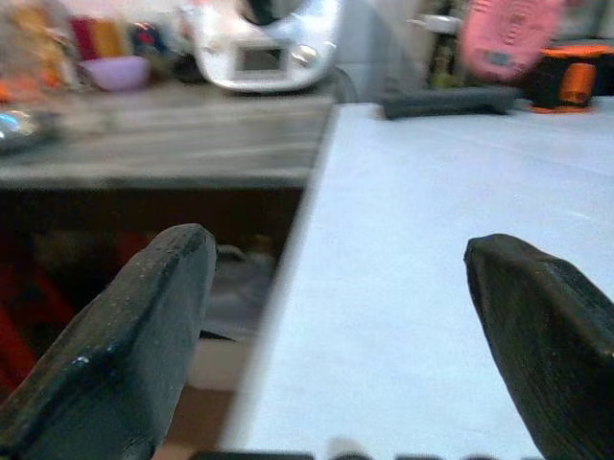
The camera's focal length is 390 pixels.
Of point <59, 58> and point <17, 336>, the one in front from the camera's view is point <17, 336>.
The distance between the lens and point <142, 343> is 6.1 cm.
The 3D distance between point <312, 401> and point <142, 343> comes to 12.8 cm.
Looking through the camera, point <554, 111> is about 57.0 cm away.
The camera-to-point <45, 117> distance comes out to 62.0 cm.
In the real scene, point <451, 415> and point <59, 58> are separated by 117.4 cm, point to point.
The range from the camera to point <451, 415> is 16.2 cm.
